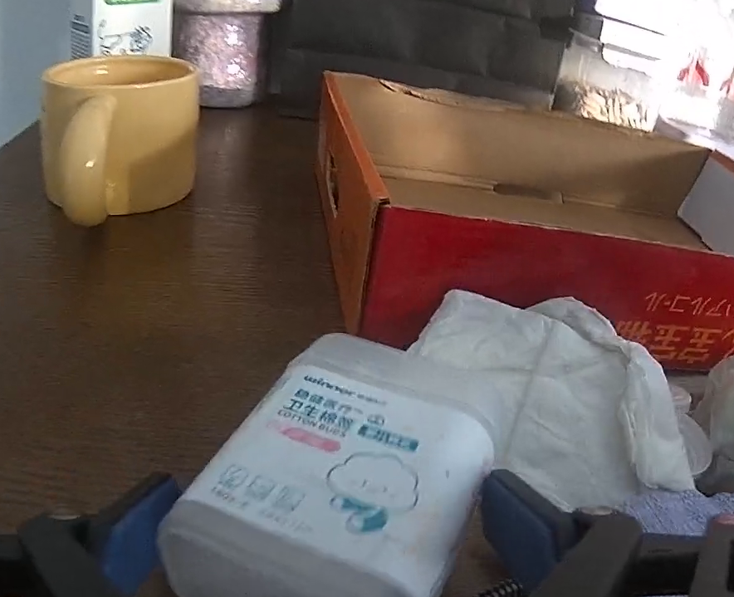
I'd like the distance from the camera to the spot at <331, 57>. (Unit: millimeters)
532 mm
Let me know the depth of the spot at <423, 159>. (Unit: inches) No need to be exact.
17 in
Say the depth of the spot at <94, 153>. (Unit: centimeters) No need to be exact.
27 cm
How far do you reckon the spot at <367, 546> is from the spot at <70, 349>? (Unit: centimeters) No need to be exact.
17 cm
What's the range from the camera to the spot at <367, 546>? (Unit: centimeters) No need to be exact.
12 cm
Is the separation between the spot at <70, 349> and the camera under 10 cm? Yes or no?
no
